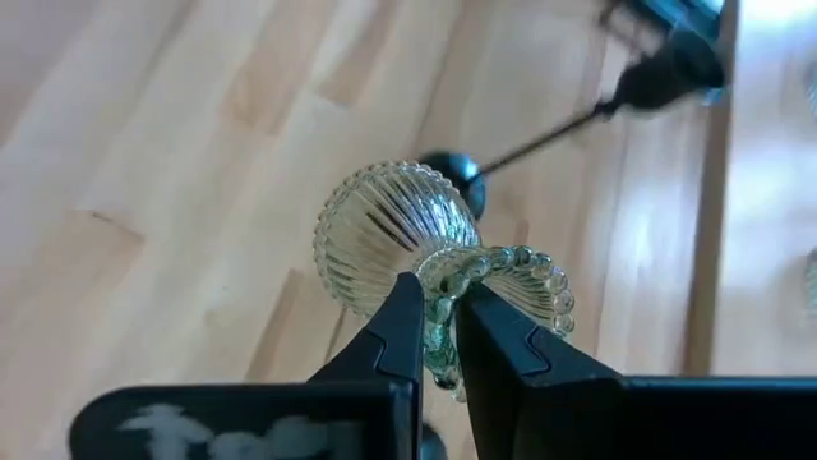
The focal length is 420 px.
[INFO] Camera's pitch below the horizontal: 65 degrees
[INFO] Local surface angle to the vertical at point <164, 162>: 90 degrees
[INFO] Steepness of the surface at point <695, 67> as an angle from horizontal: 27 degrees
